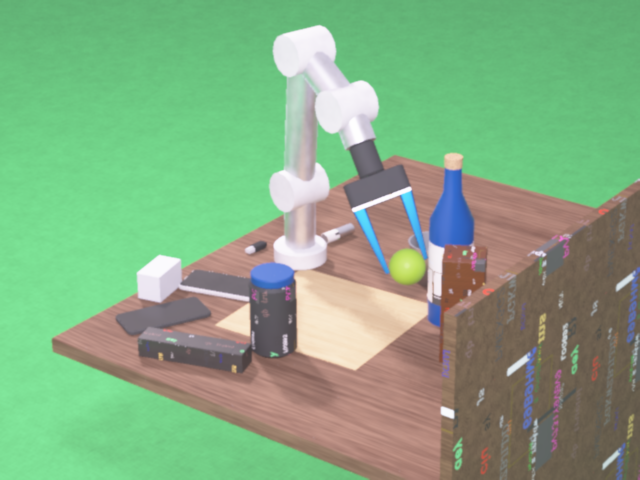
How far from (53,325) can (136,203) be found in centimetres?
83.3

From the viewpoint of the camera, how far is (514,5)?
702.7 centimetres

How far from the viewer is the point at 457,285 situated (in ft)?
8.49

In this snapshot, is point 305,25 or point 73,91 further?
point 305,25

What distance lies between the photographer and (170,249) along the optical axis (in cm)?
479.1

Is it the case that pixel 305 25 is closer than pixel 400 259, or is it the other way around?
pixel 400 259

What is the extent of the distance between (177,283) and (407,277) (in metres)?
0.44

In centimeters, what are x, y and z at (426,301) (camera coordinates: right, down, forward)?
(18.9, 10.9, 285.4)

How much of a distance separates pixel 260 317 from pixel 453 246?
1.102 feet

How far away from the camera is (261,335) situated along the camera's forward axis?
8.694ft

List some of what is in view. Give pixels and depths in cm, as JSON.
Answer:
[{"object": "phone", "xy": [217, 284], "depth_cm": 290.3}, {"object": "battery", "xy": [338, 233], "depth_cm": 308.0}]

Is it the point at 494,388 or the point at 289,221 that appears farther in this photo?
the point at 289,221

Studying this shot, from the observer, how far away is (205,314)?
9.187 ft

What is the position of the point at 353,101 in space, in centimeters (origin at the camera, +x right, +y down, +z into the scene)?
(5.7, -23.7, 275.5)

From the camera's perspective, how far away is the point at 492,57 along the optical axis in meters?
6.39

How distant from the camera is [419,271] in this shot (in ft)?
8.95

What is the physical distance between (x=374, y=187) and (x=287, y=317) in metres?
0.29

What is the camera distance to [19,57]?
643.8 cm
